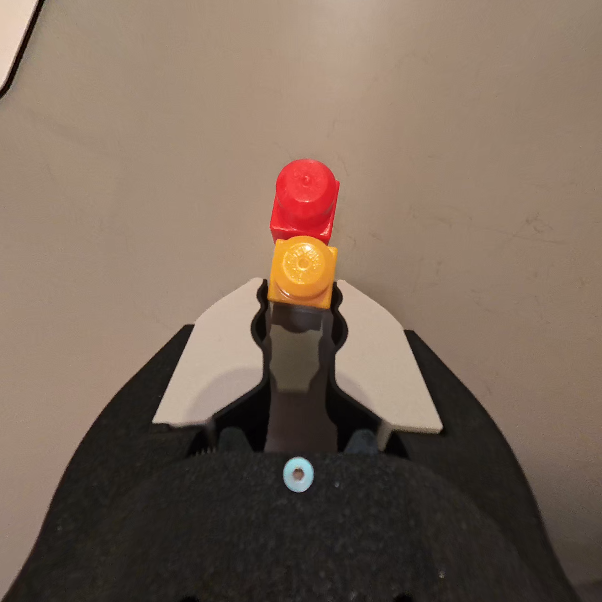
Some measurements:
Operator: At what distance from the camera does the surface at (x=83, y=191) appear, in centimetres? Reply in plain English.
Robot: I'd say 16.4cm.
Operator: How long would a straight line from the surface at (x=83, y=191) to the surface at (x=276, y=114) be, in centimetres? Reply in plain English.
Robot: 13.7cm
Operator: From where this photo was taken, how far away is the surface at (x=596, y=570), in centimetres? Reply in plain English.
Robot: The surface at (x=596, y=570) sits about 15.0cm away.
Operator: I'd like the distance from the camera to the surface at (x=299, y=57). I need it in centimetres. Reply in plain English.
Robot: About 17.5cm from the camera.
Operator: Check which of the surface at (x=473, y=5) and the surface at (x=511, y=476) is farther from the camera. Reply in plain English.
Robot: The surface at (x=473, y=5) is further away.
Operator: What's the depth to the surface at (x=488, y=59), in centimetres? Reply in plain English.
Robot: It's about 17.7cm away.
